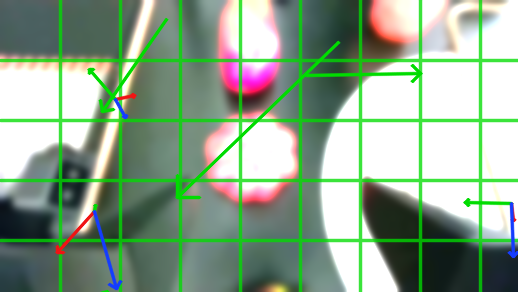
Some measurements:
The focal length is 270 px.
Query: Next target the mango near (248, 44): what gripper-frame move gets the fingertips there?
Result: 19 millimetres to the left, 57 millimetres up and 178 millimetres forward to reach the mango near (248, 44).
